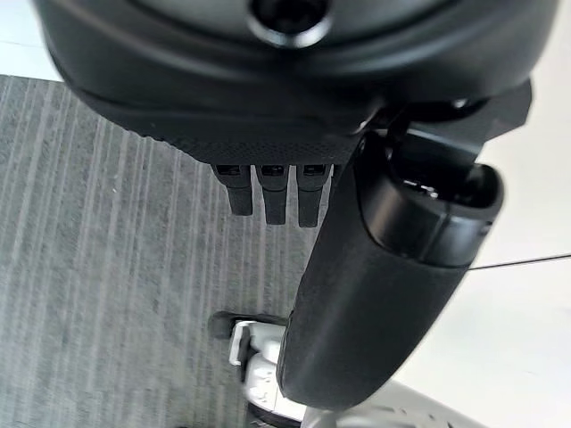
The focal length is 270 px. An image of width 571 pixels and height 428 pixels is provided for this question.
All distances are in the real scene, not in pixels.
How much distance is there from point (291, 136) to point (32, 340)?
67.3 cm

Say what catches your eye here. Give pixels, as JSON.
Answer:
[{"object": "floor", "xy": [108, 267]}]

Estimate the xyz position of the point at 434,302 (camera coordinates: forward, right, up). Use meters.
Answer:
(0.062, 0.031, -0.018)

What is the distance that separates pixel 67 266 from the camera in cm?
50.5

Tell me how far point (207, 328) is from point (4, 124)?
0.561 m

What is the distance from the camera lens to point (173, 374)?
20.54 inches

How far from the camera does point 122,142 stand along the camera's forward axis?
1.818 ft

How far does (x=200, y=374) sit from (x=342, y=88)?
0.609 m

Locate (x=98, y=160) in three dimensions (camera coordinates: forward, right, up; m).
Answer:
(0.540, -0.399, 0.129)

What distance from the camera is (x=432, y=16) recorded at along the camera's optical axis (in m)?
0.041

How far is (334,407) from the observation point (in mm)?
96

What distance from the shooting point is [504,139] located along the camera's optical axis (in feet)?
1.133

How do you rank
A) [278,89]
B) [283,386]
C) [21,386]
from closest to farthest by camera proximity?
[278,89] < [283,386] < [21,386]

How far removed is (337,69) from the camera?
4.5 centimetres

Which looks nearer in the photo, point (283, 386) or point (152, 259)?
point (283, 386)

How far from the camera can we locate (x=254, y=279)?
1.855 feet

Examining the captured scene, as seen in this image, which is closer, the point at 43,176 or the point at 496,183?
the point at 496,183

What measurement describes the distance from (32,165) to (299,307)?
681mm
